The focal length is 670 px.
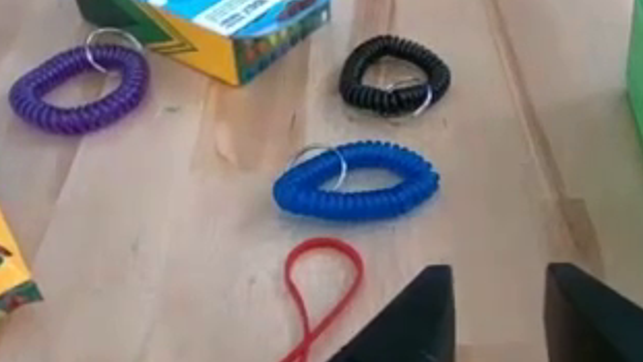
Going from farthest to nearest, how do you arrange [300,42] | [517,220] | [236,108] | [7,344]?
[300,42] > [236,108] > [517,220] > [7,344]

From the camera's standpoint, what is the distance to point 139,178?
0.273 m

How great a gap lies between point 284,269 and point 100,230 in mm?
67

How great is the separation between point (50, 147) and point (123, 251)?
0.065 meters

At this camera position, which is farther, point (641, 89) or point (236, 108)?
point (236, 108)

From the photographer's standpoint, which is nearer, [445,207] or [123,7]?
[445,207]

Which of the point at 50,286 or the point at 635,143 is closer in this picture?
the point at 50,286

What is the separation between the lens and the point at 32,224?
10.16 inches

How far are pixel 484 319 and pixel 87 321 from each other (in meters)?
0.126

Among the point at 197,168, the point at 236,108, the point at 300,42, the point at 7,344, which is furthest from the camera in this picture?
the point at 300,42

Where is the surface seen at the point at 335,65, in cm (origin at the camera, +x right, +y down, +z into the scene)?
(0.8, -5.4, 32.2)

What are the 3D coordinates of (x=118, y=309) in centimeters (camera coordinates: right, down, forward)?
(-6.3, 4.1, 23.1)

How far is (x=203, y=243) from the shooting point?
248 millimetres

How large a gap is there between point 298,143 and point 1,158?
11.1 centimetres

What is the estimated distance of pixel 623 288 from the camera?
0.735ft

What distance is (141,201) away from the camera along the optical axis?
265 millimetres

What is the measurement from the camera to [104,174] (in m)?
0.275

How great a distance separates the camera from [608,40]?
0.335 meters

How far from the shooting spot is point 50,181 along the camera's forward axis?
0.273 m

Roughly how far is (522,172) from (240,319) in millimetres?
125

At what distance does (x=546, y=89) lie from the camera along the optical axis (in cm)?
30.6

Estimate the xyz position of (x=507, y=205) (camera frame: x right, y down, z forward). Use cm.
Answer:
(7.2, 1.0, 25.5)

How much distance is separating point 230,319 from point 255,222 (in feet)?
0.138
